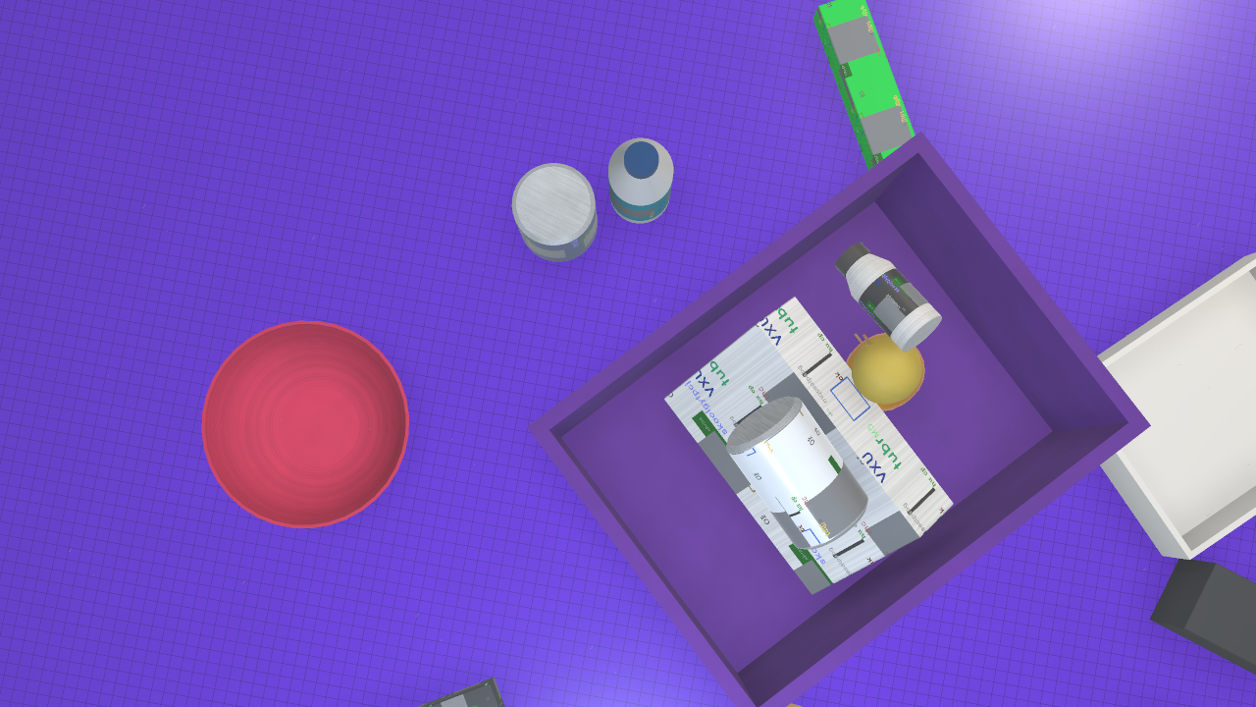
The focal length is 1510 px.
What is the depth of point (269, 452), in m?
1.417
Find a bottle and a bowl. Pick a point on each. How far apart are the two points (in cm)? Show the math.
Bottle: at (640, 180), depth ≈ 130.6 cm
Bowl: at (305, 424), depth ≈ 142.3 cm
Gap across the image ≈ 38.3 cm
Depth gap = 142.3 − 130.6 = 11.7 cm
Total distance = √(gap across the image² + depth gap²) = √(38.3² + 11.7²) = 40.0 cm
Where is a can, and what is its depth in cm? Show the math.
Position in the image: (797, 473)
Edge pixels: (754, 411), (840, 535)
Apparent size = √((840 − 754)² + (535 − 411)²) = 151 px
Real size ≈ 12.4 cm
Distance from the camera = focal length × real size ÷ apparent size = 1510 × 12.4 ÷ 151 = 124.0 cm
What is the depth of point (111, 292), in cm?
143.7
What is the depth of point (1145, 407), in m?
1.425
